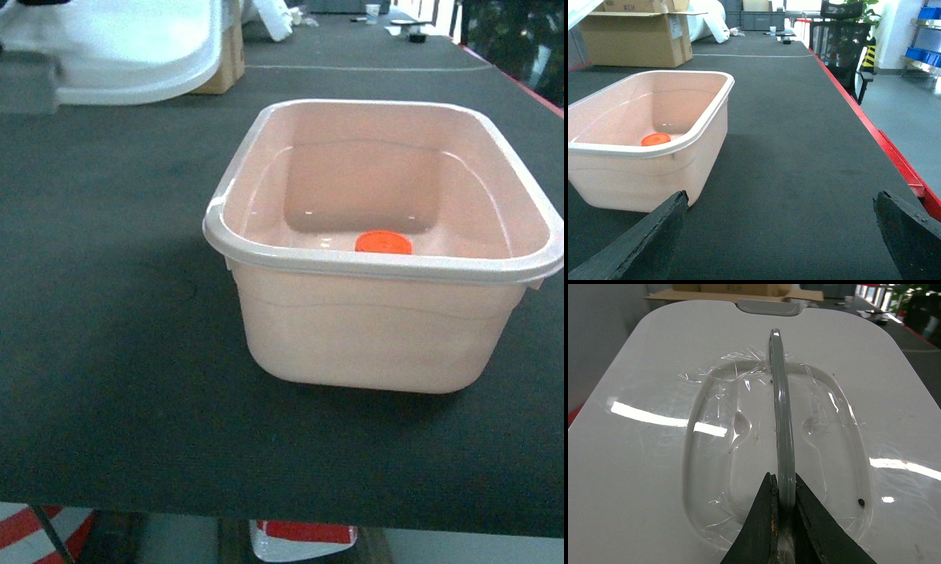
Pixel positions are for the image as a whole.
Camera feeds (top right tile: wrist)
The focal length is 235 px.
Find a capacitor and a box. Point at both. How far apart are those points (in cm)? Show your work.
Capacitor: at (656, 139), depth ≈ 40.2 cm
Box: at (708, 111), depth ≈ 34.6 cm
Offset in the image plane ≈ 10.9 cm
Depth offset = 40.2 − 34.6 = 5.6 cm
Straight-line distance = √(offset in the image plane² + depth offset²) = √(10.9² + 5.6²) = 12.3 cm
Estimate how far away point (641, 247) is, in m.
0.067
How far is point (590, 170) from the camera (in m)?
0.306
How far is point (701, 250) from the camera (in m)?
0.325
